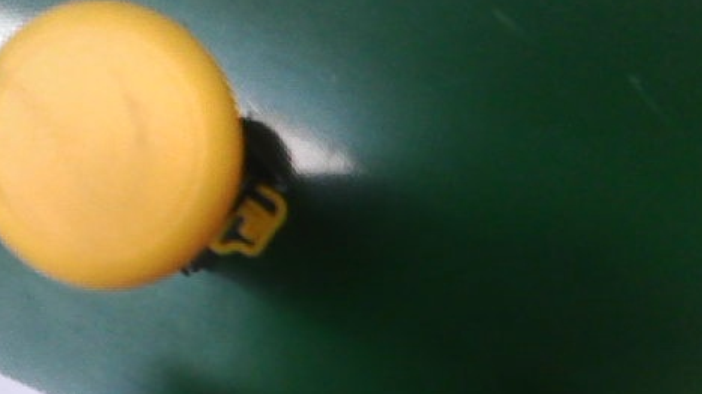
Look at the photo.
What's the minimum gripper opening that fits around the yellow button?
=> 35 millimetres
